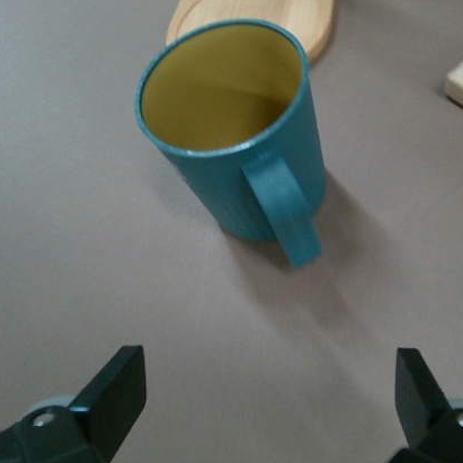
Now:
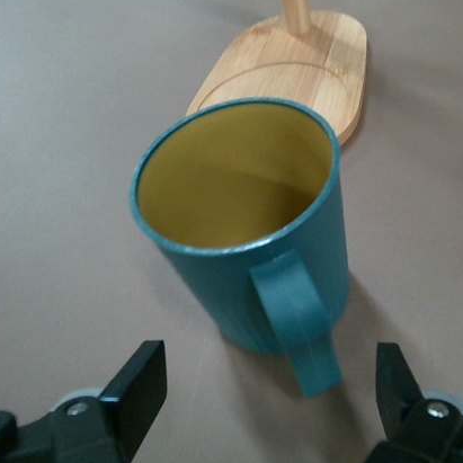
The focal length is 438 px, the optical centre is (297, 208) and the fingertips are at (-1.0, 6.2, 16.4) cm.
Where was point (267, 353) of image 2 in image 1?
[261, 240]
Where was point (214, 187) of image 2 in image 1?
[204, 102]
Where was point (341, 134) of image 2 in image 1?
[314, 46]
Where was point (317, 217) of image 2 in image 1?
[293, 121]
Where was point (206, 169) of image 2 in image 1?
[196, 86]
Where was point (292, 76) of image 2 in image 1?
out of view
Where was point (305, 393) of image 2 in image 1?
[294, 264]
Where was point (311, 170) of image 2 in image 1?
[285, 82]
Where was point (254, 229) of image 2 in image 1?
[241, 133]
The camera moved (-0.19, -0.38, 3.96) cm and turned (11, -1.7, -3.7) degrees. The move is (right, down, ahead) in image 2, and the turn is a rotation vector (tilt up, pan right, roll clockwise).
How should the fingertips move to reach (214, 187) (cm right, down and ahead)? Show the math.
Same point in image 1: (204, 102)
Lens distortion: small
Corrected for the turn = (204, 102) rotated by (-11, 1.7, 3.7) degrees = (224, 183)
Shift in x = 224 − 214 = 10 px
Pixels from centre = 224 − 297 = -73 px
Depth = (focal length × move right − pixels from centre × move ahead) / shift = (438 × (-0.19) − (-73) × 3.96) / 10 = (-83.22 − (-289.08)) / 10 = 205.86 / 10 = 20.6 cm
Right of the camera = (x − centre x) × depth / focal length = (214 − 297) × 20.6 / 438 = -3.9 cm
Down from the camera = (y − centre y) × depth / focal length = (187 − 208) × 20.6 / 438 = -1.0 cm
Offset = (right, down, depth) − fingertips = (-3.9, -1.0, 20.6) − (-1.0, 6.2, 16.4) = (-2.9, -7.2, 4.2) cm
Would closing now pinch that exact spot? no
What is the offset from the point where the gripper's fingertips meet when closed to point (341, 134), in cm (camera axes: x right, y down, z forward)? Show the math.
Same point in image 1: (314, 46)
Lens distortion: small
Corrected for the turn = (314, 46) rotated by (-11, 1.7, 3.7) degrees = (333, 138)
Shift in x = 333 − 341 = -8 px, too small to triangulate
Depth by eye ≈ 30.3 cm
Right of the camera = (x − centre x) × depth / focal length = (341 − 297) × 30.3 / 438 = 3.0 cm
Down from the camera = (y − centre y) × depth / focal length = (134 − 208) × 30.3 / 438 = -5.1 cm
Offset = (right, down, depth) − fingertips = (3.0, -5.1, 30.3) − (-1.0, 6.2, 16.4) = (4.0, -11.3, 13.9) cm
Would closing now pinch that exact spot? no
